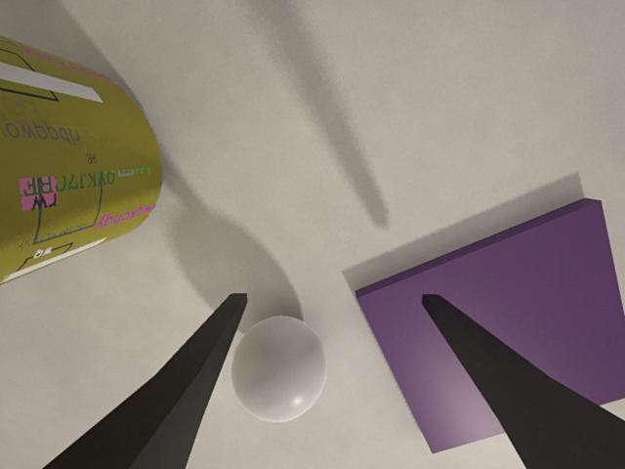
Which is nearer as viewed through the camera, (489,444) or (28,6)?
(28,6)

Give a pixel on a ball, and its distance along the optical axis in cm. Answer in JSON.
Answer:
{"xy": [278, 368], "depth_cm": 10.4}

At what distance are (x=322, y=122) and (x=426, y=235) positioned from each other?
0.069 m

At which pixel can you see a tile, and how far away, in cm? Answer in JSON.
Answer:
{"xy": [520, 301], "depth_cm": 12.6}

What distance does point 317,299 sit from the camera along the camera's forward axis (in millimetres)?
138

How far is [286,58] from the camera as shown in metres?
0.108

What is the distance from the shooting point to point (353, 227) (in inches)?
4.99

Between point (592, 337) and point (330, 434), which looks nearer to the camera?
point (592, 337)

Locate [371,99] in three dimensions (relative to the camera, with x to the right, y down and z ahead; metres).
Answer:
(0.024, -0.055, 0.111)

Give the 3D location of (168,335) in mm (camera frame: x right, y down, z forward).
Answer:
(-78, 55, 148)

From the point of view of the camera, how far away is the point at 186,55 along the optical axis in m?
0.109

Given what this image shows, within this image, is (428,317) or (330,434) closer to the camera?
(428,317)

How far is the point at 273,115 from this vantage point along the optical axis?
11.5 cm

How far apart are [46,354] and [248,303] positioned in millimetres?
123

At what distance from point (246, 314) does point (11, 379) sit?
151mm

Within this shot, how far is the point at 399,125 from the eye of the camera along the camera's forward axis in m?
0.114

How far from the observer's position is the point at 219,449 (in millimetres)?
171

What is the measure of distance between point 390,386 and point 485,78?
154 mm

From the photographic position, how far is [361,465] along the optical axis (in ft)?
0.556
